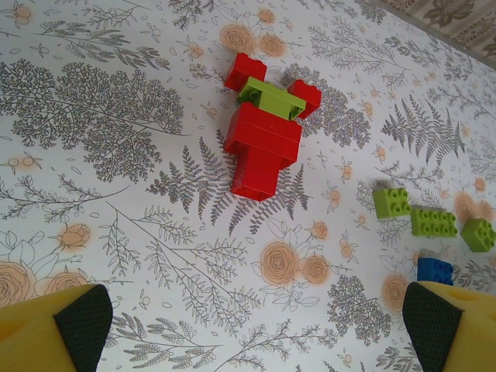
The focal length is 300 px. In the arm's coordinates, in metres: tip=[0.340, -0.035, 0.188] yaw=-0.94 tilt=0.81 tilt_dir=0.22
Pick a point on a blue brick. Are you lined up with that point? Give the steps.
Blue brick: pixel (436, 270)
Where the gripper would land, going straight down: (173, 282)
Offset right in the image ~ 0.285 m
Offset up in the image ~ 0.006 m
Image right, in the arm's axes = (cos(yaw), sin(yaw)) = (cos(-0.94), sin(-0.94)) = (0.590, -0.808)
Image up, in the arm's axes = (-sin(yaw), cos(yaw)) = (0.808, 0.590)
Move = offset right * image right + offset up * image up = 0.285 * (0.590, -0.808) + 0.006 * (0.808, 0.590) = (0.173, -0.227) m
Goal = tip + move = (0.340, -0.035) + (0.173, -0.227) = (0.513, -0.262) m
Distance to move = sqrt(0.173**2 + (-0.227)**2) = 0.285 m
Lined up (within 0.02 m)? 0.285 >= 0.02, so no
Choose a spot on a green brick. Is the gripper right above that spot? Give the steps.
Green brick: pixel (391, 204)
Where the gripper would land, going straight down: (173, 282)
Offset right in the image ~ 0.230 m
Offset up in the image ~ 0.077 m
Image right, in the arm's axes = (cos(yaw), sin(yaw)) = (cos(-0.94), sin(-0.94)) = (0.590, -0.808)
Image up, in the arm's axes = (-sin(yaw), cos(yaw)) = (0.808, 0.590)
Move = offset right * image right + offset up * image up = 0.230 * (0.590, -0.808) + 0.077 * (0.808, 0.590) = (0.198, -0.140) m
Goal = tip + move = (0.340, -0.035) + (0.198, -0.140) = (0.538, -0.175) m
Distance to move = sqrt(0.198**2 + (-0.140)**2) = 0.242 m
Lined up (within 0.02 m)? 0.242 >= 0.02, so no
